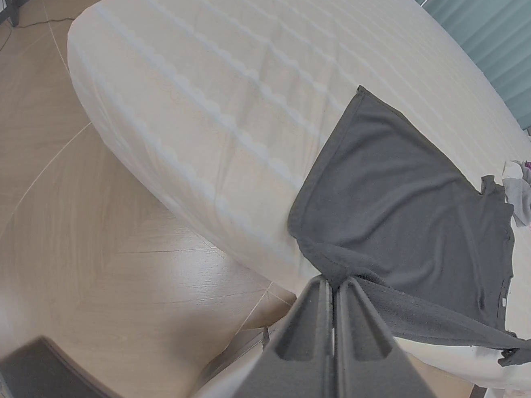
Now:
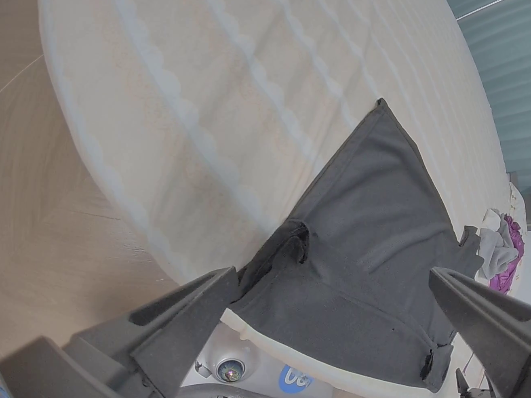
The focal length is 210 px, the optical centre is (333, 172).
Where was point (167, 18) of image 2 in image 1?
[198, 70]
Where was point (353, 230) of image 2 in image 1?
[363, 180]
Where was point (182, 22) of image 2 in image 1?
[208, 70]
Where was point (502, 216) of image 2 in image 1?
[523, 164]
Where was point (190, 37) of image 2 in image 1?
[216, 79]
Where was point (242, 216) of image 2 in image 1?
[277, 178]
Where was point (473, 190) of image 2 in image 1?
[480, 146]
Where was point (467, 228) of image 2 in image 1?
[484, 178]
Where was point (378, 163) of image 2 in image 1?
[370, 131]
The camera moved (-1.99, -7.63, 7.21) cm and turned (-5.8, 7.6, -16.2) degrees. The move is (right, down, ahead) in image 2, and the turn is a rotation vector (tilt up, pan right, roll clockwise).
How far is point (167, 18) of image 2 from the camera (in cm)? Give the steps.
Match in image 1: (198, 70)
Lens distortion: too large to triangulate
Depth by eye ≈ 12.4 cm
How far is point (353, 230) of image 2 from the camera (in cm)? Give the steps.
Match in image 1: (363, 180)
Lens distortion: small
With the camera's turn undone = (363, 180) rotated by (5.8, -7.6, 16.2) degrees = (335, 163)
Shift in y = 163 − 230 = -67 px
Pixels from centre = 163 − 172 = -9 px
Depth = (focal length × move down − pixels from centre × move ahead) / shift = (210 × (-7.63) − (-9) × 7.21) / (-67) = (-1602.3 − (-64.89)) / (-67) = -1537.41 / (-67) = 22.9 cm
